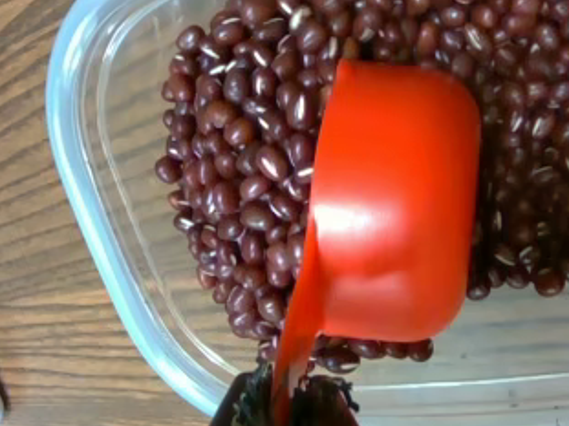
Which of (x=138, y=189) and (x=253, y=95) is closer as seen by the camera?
(x=253, y=95)

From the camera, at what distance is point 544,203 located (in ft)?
0.439

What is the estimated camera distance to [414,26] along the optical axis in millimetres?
130

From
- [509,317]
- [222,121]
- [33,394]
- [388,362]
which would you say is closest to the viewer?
[222,121]

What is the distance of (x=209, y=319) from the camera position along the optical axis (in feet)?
0.785

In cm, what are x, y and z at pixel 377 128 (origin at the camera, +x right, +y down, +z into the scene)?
(1.8, -1.6, 11.3)

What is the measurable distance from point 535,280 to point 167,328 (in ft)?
0.299

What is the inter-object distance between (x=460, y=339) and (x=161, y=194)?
0.391ft

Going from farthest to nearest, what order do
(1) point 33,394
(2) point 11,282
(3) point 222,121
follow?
(1) point 33,394 > (2) point 11,282 > (3) point 222,121

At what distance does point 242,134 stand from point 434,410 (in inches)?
5.00

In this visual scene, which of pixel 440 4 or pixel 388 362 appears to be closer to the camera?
pixel 440 4

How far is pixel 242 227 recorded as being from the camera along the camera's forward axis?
6.02 inches

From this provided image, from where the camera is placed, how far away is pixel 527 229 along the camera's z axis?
13.6 centimetres

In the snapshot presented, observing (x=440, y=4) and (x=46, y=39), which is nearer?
(x=440, y=4)

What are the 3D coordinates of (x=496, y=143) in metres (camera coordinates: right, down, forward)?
(0.048, -0.016, 0.132)

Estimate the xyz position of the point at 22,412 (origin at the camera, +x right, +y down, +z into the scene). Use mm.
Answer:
(-135, 103, 314)

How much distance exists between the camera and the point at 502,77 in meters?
0.128

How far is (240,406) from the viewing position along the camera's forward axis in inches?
3.09

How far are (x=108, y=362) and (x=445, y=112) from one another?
0.691ft

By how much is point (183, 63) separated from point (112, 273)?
56 mm

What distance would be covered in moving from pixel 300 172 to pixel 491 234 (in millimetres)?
47

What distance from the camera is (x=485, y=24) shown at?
0.413 feet

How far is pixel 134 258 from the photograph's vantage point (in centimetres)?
14.9
